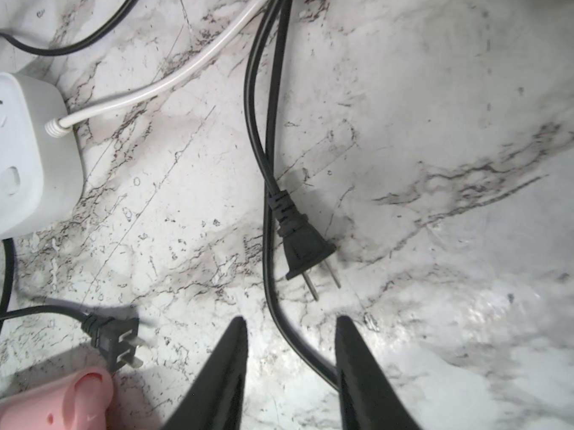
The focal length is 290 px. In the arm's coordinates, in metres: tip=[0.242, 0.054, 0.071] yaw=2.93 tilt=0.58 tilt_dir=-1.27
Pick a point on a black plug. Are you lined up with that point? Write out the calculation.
Black plug: at (112, 333)
Where the gripper would land: (329, 279)
Error right in the picture ≈ -0.139 m
Error up in the picture ≈ -0.043 m
Picture right, in the arm's axes = (cos(yaw), sin(yaw)) = (cos(2.93), sin(2.93)) = (-0.978, 0.210)
Picture up, in the arm's axes = (-sin(yaw), cos(yaw)) = (-0.210, -0.978)
Move = error right × picture right + error up × picture up = -0.139 × (-0.978, 0.210) + (-0.043) × (-0.210, -0.978) = (0.145, 0.013) m
New position = tip + move = (0.242, 0.054) + (0.145, 0.013) = (0.387, 0.067) m
Distance to move = √(0.145² + 0.013²) = 0.146 m
Lined up (within 0.02 m)? 0.146 ≥ 0.02, so no
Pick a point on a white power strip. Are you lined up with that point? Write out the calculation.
White power strip: at (16, 188)
Where the gripper would land: (329, 279)
Error right in the picture ≈ -0.203 m
Error up in the picture ≈ 0.043 m
Picture right, in the arm's axes = (cos(yaw), sin(yaw)) = (cos(2.93), sin(2.93)) = (-0.978, 0.210)
Picture up, in the arm's axes = (-sin(yaw), cos(yaw)) = (-0.210, -0.978)
Move = error right × picture right + error up × picture up = -0.203 × (-0.978, 0.210) + 0.043 × (-0.210, -0.978) = (0.190, -0.085) m
New position = tip + move = (0.242, 0.054) + (0.190, -0.085) = (0.432, -0.031) m
Distance to move = √(0.190² + (-0.085)²) = 0.208 m
Lined up (within 0.02 m)? 0.208 ≥ 0.02, so no
